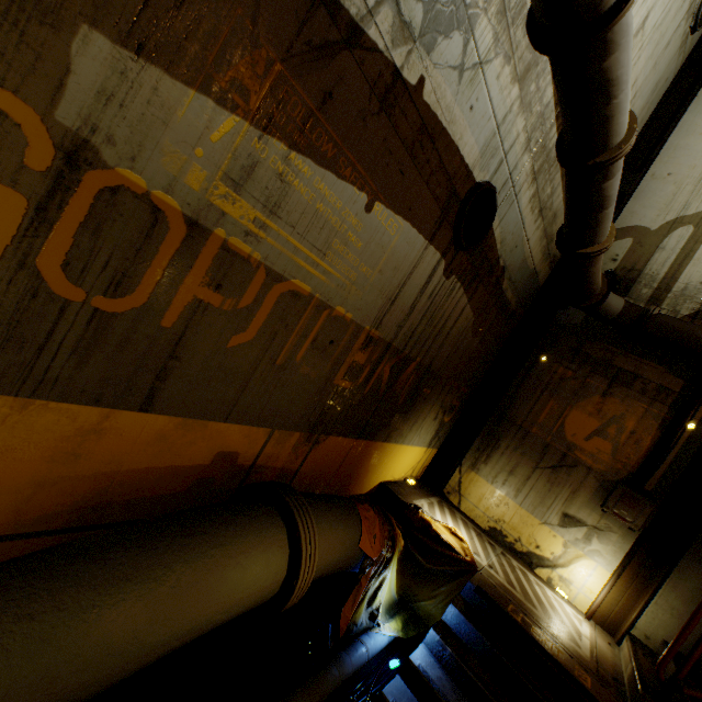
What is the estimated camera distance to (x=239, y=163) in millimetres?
2256

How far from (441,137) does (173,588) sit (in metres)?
4.10

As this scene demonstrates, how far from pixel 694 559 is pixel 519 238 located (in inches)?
220

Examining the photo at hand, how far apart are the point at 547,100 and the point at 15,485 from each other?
6403 mm

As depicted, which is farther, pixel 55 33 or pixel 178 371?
pixel 178 371

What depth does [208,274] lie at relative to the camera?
245 cm

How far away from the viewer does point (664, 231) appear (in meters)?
6.68

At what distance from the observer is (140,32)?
169cm

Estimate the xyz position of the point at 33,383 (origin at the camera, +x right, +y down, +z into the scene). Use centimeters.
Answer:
(-184, 19, 204)

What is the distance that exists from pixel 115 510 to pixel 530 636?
485cm

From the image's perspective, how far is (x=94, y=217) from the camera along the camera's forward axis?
189 centimetres

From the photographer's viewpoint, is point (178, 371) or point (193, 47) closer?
point (193, 47)

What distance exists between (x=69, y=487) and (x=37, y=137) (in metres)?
2.18

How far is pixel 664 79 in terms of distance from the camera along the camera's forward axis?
267 inches

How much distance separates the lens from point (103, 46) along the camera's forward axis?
1625 millimetres

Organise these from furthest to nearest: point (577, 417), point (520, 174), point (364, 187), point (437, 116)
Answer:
1. point (577, 417)
2. point (520, 174)
3. point (437, 116)
4. point (364, 187)

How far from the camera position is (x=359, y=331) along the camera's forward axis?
12.8 ft

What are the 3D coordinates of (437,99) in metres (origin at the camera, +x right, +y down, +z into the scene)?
(0.77, -2.25, 3.13)

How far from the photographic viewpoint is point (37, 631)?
151cm

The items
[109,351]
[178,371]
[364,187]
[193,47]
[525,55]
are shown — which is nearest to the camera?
[193,47]

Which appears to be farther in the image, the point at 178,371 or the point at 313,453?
the point at 313,453

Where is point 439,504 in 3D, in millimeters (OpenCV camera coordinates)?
(1725, 2989, 6855)

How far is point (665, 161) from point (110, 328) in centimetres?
981
